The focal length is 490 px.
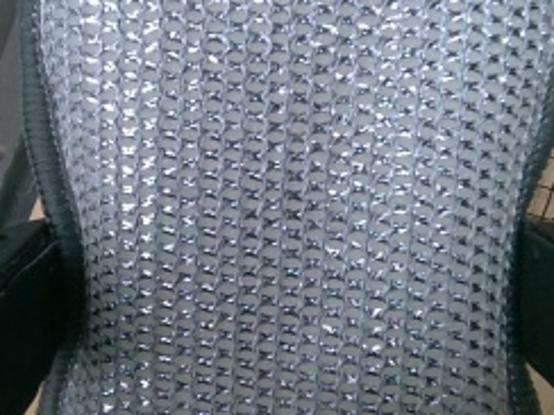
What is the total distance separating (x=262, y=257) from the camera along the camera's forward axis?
0.08 meters

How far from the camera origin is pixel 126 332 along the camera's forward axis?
7.8cm

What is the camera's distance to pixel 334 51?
0.07 meters

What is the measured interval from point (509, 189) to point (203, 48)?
5.3cm

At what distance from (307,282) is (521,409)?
0.04 metres

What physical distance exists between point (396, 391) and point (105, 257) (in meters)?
0.05

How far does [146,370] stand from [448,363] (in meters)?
0.05

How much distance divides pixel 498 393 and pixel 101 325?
0.07 meters

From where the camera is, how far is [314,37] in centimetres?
7.5

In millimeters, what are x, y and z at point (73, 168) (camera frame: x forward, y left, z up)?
(76, 33, 6)

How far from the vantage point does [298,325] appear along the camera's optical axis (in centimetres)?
7.9

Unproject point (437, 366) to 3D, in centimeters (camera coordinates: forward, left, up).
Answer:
(8.2, -2.6, -2.6)

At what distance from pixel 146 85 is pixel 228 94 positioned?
0.01 meters

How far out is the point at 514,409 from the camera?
0.09 meters

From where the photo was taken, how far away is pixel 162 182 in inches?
2.95

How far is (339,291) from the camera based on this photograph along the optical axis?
0.08 m

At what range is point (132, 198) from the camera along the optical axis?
75 mm

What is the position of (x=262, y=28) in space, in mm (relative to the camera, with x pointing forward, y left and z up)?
(74, 2, 27)
